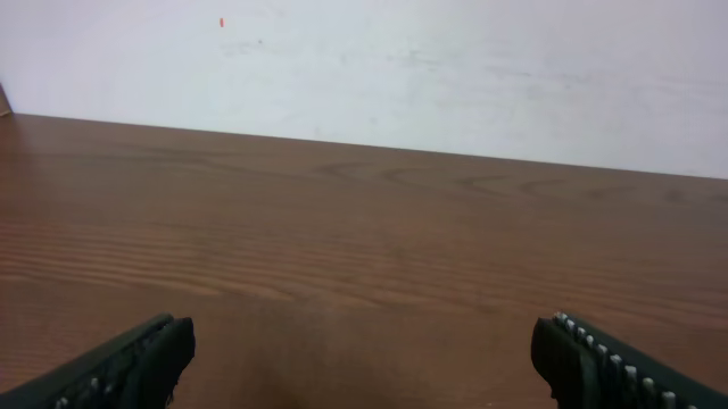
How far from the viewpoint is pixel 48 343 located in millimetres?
262

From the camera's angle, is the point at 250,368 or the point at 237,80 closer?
the point at 250,368

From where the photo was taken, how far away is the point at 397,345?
289 millimetres

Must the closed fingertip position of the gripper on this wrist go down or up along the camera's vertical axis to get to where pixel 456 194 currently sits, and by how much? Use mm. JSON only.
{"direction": "up", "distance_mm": 48}

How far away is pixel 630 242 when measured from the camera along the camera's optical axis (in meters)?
0.446

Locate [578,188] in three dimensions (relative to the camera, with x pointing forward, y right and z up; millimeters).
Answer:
(557, 321, 26)

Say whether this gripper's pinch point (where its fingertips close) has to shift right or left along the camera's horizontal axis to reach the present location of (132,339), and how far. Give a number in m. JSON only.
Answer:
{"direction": "left", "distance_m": 0.046}

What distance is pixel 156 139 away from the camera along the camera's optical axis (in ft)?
1.832

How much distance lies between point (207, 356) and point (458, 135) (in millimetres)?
491

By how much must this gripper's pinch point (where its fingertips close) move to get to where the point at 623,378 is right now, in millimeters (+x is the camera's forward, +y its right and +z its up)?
(-28, 48, 2)

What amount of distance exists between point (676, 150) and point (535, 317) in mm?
521

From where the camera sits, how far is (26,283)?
0.304 m

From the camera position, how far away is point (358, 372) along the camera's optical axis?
0.267 m

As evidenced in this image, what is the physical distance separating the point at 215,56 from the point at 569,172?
0.588 metres

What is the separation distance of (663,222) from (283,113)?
57.0 centimetres

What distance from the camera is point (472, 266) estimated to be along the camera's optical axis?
14.94 inches

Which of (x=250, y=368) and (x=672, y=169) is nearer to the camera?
(x=250, y=368)

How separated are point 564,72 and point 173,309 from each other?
0.600 metres

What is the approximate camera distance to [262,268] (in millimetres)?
347

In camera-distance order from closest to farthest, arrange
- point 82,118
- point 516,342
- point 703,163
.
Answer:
point 516,342 → point 82,118 → point 703,163

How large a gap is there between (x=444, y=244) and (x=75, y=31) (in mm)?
600

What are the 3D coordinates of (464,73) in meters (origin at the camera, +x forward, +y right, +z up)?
(0.558, 0.148, 0.200)

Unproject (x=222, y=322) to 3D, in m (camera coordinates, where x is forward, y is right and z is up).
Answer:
(0.292, -0.114, -0.093)

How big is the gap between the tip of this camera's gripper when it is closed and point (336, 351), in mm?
201

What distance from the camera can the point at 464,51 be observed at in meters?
0.542

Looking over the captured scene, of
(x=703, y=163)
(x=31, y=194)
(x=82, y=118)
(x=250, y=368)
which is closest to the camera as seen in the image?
(x=250, y=368)

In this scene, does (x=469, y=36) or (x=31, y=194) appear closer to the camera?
(x=31, y=194)
